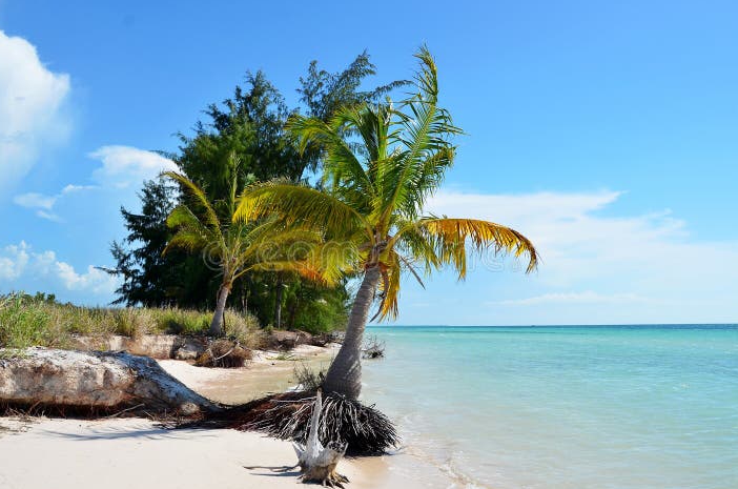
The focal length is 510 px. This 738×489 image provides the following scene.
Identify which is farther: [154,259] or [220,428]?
[154,259]

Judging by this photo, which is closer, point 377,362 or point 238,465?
point 238,465

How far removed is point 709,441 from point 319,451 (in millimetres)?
7239

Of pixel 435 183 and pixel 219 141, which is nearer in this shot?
pixel 435 183

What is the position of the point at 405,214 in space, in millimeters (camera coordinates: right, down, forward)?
(619, -525, 8709)

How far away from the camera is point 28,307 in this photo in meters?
8.89

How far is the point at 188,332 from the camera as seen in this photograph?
18058 mm

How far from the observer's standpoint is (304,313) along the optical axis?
1292 inches

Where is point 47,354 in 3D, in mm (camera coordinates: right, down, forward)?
(-4065, 1394, 6394)

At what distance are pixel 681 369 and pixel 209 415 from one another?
21602mm

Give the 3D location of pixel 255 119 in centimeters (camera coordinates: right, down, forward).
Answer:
(-660, -732, 2957)

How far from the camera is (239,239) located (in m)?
18.2

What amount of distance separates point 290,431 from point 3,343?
3997mm

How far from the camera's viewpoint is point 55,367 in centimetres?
625

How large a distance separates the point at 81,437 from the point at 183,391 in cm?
235

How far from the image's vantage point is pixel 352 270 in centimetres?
1052

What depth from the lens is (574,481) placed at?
20.7 feet

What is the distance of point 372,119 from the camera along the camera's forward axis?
8.96 m

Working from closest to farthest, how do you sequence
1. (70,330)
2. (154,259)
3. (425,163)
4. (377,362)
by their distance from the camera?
(425,163) < (70,330) < (377,362) < (154,259)

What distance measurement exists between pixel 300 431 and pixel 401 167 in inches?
170

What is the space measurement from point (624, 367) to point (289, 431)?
20.5 meters

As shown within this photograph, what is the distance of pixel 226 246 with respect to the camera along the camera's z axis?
18365 mm

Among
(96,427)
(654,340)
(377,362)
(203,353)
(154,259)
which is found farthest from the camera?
(654,340)
